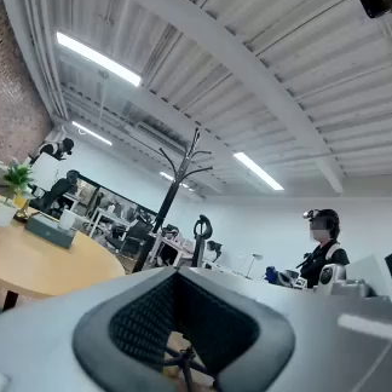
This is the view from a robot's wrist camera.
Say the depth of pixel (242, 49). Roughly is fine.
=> Approximately 156 centimetres.
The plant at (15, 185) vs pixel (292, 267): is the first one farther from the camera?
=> Nope.
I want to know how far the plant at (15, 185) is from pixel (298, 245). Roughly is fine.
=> Approximately 403 centimetres.
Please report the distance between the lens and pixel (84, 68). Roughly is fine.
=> Approximately 219 centimetres.
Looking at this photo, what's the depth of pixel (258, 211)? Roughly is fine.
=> Approximately 441 centimetres.
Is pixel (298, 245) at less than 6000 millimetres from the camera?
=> Yep.
